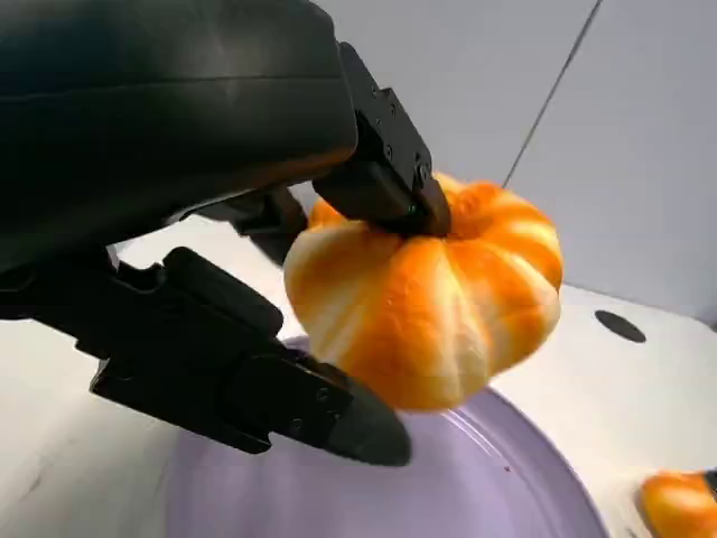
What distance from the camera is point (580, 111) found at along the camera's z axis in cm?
38.1

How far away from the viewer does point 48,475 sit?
0.176m

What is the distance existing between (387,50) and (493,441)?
1.003 ft

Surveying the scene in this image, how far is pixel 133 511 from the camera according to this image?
174 millimetres

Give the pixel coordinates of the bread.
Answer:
[438, 302]

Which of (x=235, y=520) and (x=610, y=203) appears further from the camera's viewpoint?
(x=610, y=203)

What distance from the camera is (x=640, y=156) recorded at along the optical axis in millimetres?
400

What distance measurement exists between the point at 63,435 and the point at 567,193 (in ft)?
1.406

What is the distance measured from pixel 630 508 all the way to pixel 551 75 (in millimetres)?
320

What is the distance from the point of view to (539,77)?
36.6 centimetres

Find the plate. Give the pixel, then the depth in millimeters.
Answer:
(472, 493), 217 millimeters

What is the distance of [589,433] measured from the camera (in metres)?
0.292

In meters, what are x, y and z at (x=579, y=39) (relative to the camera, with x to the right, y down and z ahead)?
(0.172, -0.185, 0.349)

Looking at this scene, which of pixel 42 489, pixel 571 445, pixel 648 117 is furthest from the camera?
pixel 648 117

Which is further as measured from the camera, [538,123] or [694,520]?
[538,123]

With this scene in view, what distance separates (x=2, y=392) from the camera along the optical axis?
0.658ft

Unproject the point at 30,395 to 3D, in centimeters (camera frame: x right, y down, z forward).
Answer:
(-15.6, 5.8, 20.3)

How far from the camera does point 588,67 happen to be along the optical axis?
0.360 meters

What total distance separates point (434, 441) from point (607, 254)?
32.9cm
